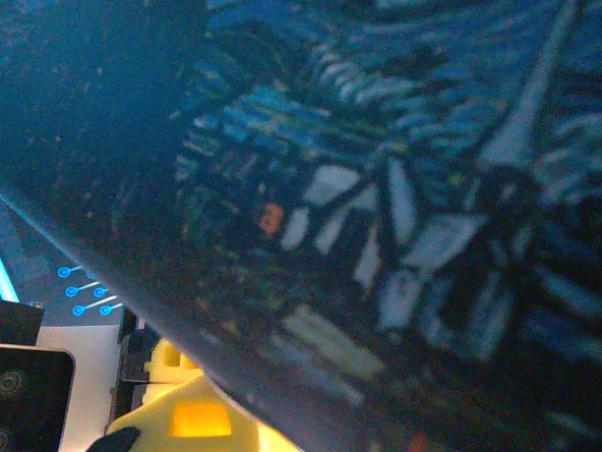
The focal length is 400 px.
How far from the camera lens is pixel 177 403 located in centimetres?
6.8

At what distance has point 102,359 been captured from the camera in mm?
164

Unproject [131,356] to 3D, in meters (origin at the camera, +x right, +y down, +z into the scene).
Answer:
(-0.067, 0.052, 0.157)

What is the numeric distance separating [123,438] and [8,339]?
0.348 ft

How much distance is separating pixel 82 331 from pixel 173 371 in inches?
1.84

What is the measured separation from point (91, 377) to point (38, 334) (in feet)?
0.091

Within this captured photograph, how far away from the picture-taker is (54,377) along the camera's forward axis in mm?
144

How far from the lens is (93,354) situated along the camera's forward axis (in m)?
0.161

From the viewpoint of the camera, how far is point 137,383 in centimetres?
15.9

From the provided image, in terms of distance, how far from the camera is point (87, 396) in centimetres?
15.6

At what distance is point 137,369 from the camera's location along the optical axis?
0.506ft

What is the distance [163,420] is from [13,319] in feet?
0.357

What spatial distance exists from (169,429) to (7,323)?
4.33 inches

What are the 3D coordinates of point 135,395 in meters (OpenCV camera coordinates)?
(-0.066, 0.068, 0.157)

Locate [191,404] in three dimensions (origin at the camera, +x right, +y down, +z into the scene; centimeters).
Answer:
(-1.9, 3.1, 6.7)

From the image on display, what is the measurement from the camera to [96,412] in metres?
0.159

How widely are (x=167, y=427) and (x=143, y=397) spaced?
4.13 inches

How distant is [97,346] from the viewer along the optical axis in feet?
0.538
